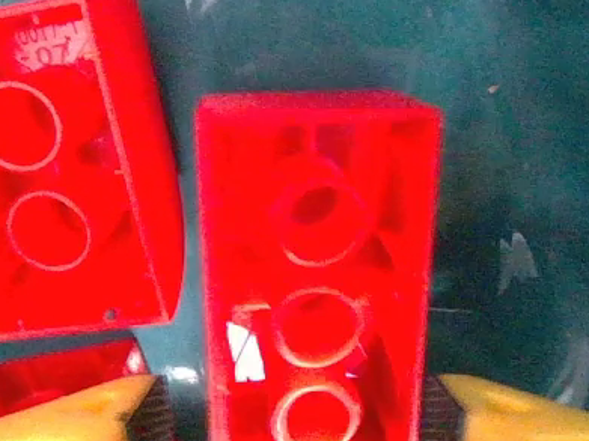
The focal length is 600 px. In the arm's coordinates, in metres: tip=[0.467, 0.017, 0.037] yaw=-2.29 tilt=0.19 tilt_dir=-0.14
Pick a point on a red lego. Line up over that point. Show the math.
Red lego: pixel (318, 310)
Going straight down, the gripper lands at: (299, 404)
Gap right in the image ≈ 0.003 m
Gap up in the image ≈ 0.017 m
Image right, in the arm's axes = (cos(yaw), sin(yaw)) = (cos(-2.29), sin(-2.29)) = (-0.659, -0.752)
Image up, in the arm's axes = (-sin(yaw), cos(yaw)) = (0.752, -0.659)
Move = gap right × image right + gap up × image up = 0.003 × (-0.659, -0.752) + 0.017 × (0.752, -0.659) = (0.011, -0.013) m
Target = tip + move = (0.467, 0.017) + (0.011, -0.013) = (0.478, 0.004) m
Length of the move = √(0.011² + (-0.013)²) = 0.017 m
Lined up before moving (within 0.02 m)? 0.017 < 0.02, so yes
